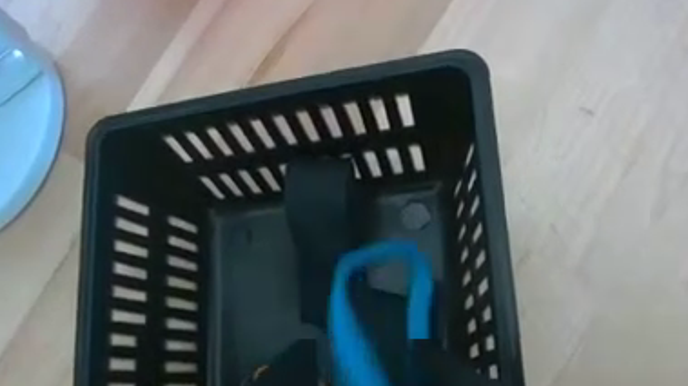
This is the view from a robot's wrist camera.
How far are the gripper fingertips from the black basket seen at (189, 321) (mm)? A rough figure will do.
roughly 99 mm
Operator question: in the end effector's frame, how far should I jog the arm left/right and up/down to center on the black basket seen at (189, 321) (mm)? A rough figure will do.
left: 49 mm, down: 29 mm
